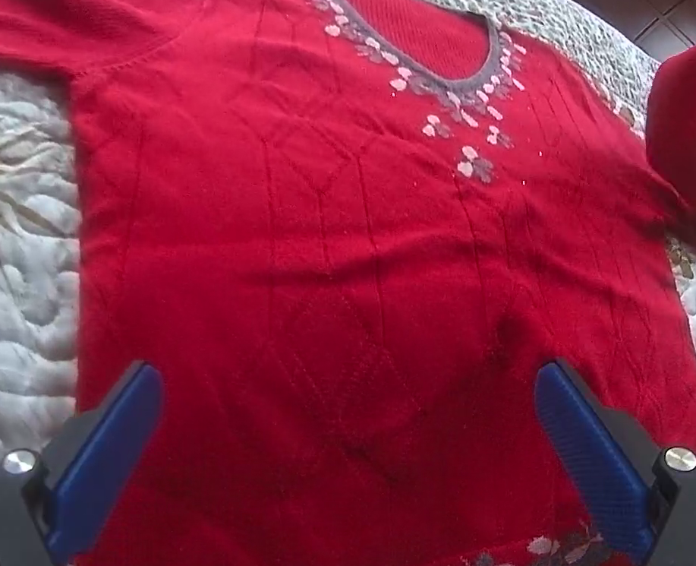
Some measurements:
1. Compare the depth of point (313, 418) and point (582, 265); which is closer to the camera?
point (313, 418)
2. distance camera point (201, 76)
Report lengths in centimeters.
roughly 23.0 centimeters
3. point (436, 446) further from lens than point (496, 147)
no
